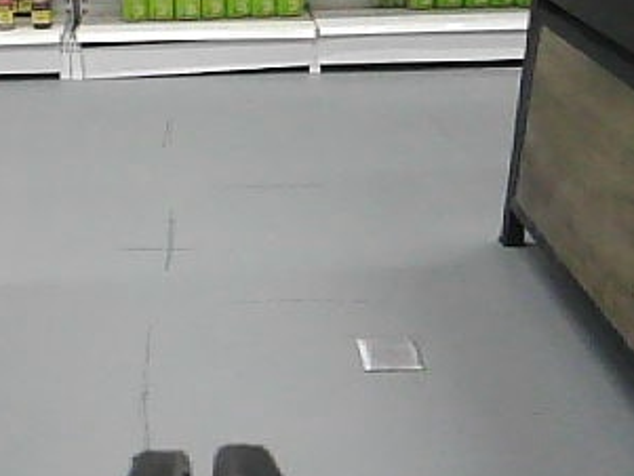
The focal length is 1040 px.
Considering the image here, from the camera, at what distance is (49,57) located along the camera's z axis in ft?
12.679

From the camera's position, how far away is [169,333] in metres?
2.116

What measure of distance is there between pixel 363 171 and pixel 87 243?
873 millimetres

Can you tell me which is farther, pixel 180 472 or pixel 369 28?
pixel 369 28

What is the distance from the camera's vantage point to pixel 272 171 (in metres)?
3.007

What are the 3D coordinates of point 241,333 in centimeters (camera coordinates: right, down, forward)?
(-15.5, 19.6, 212.5)

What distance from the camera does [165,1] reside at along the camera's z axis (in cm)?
400.6

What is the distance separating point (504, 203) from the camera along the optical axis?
8.390ft

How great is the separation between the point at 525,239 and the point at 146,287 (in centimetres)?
92.0

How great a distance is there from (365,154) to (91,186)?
2.705 ft

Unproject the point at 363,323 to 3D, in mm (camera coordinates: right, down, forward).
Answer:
(93, 177, 2175)

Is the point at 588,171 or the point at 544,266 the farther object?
the point at 544,266

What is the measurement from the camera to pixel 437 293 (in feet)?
7.555

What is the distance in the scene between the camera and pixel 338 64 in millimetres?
4009

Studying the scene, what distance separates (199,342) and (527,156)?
861 mm

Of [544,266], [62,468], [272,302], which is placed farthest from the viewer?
[544,266]

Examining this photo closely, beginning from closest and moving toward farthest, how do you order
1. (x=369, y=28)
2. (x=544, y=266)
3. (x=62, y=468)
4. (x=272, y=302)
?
(x=62, y=468) < (x=272, y=302) < (x=544, y=266) < (x=369, y=28)

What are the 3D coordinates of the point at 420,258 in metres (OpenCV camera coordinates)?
(0.236, 0.047, 2.472)

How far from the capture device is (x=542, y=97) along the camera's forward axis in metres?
2.291

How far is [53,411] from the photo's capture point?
183.6 cm

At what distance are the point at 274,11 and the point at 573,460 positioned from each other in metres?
2.701

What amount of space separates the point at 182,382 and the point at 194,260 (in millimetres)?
554

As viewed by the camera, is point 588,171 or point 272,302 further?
point 272,302
